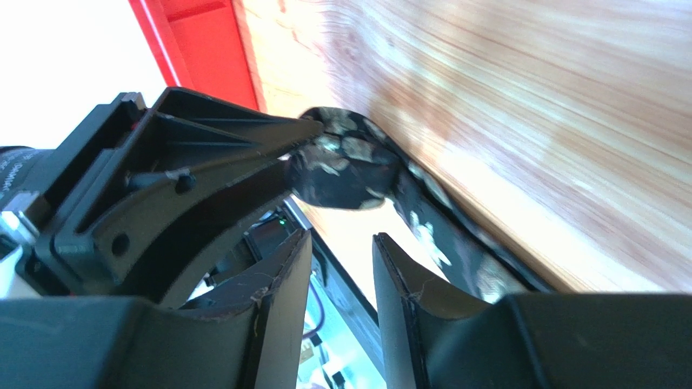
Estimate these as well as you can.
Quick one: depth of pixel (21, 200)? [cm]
~10.7 cm
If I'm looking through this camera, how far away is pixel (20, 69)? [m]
~0.576 m
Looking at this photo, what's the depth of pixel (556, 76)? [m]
~0.101 m
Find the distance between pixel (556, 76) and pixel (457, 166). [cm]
~6.1 cm
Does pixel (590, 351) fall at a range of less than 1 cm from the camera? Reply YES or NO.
NO
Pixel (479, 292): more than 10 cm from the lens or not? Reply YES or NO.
YES
